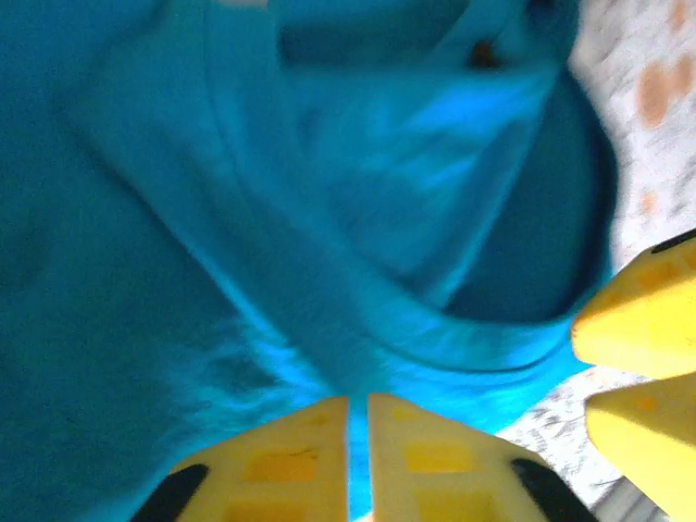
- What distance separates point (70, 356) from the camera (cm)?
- 11.5 centimetres
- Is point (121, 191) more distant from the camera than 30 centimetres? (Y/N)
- N
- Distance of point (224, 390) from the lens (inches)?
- 5.1 inches
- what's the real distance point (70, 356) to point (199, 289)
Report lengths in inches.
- 1.5 inches
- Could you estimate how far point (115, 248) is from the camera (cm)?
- 12.0 centimetres
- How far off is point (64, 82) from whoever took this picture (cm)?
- 10.8 centimetres
